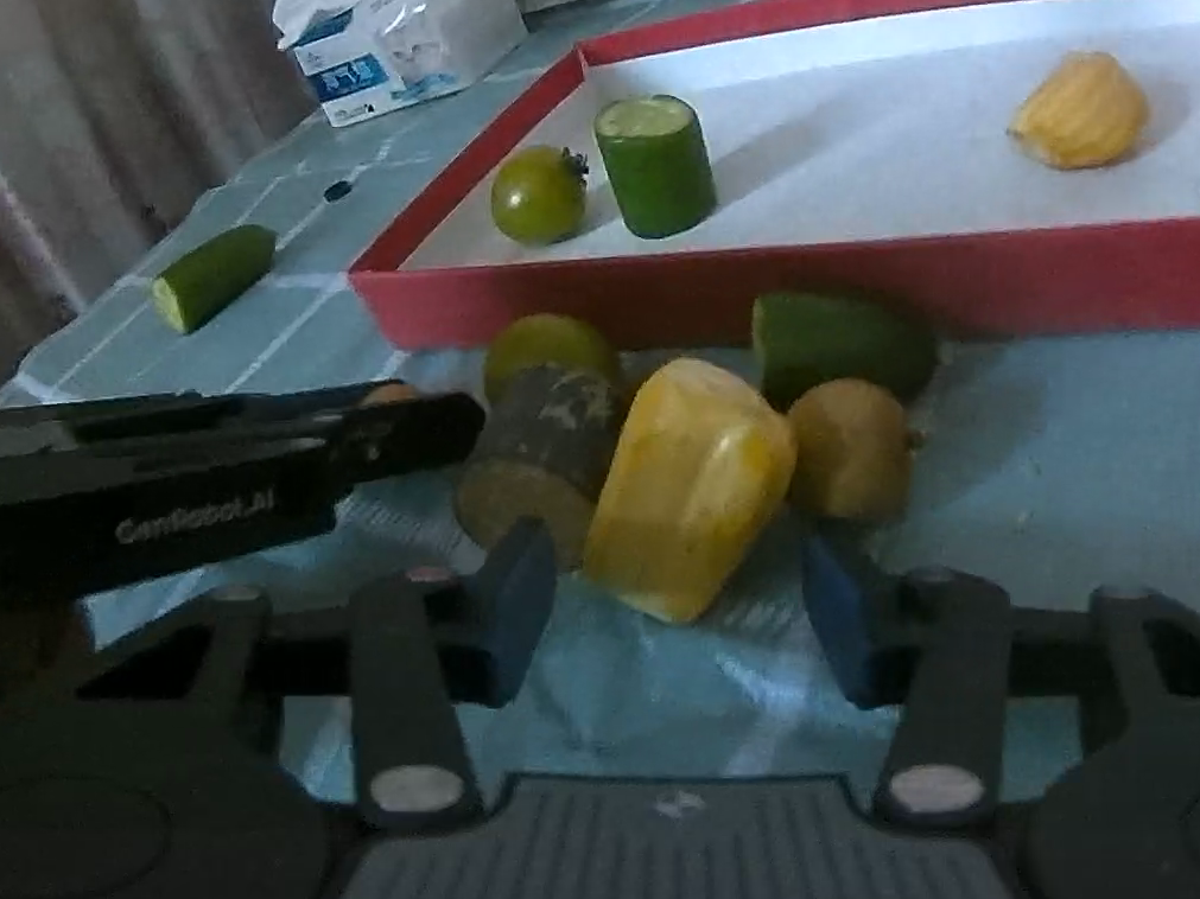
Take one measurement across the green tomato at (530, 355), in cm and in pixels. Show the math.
Physical size ≈ 3.2 cm
Opposite edges: (484, 364), (608, 341)
Size in the image = sqrt((608 - 484)^2 + (364 - 341)^2) = 126 px
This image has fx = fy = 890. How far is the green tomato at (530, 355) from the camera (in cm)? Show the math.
Distance from the camera = focal length * physical size / size in the image = 890 * 3.2 / 126 = 22.6 cm
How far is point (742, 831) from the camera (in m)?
0.05
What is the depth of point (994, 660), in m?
0.07
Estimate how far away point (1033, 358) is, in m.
0.20
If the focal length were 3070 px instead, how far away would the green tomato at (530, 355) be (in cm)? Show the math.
Distance from the camera = focal length * physical size / size in the image = 3070 * 3.2 / 126 = 78.0 cm
